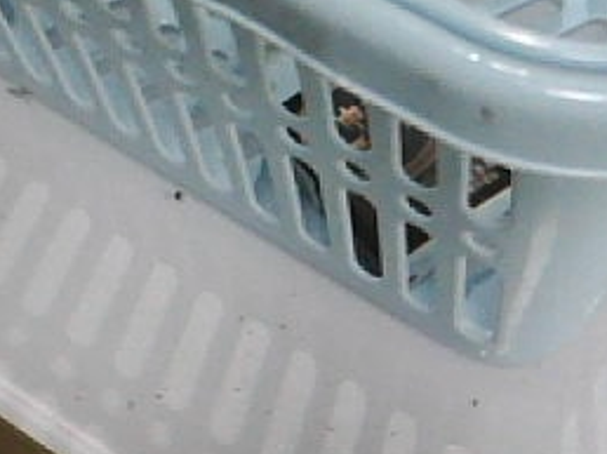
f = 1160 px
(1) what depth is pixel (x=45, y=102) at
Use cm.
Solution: That's 42.4 centimeters.
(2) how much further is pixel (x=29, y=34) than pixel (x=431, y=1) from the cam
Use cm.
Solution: It's 18.4 centimeters deeper.
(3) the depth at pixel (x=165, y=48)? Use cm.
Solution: That's 30.9 centimeters.
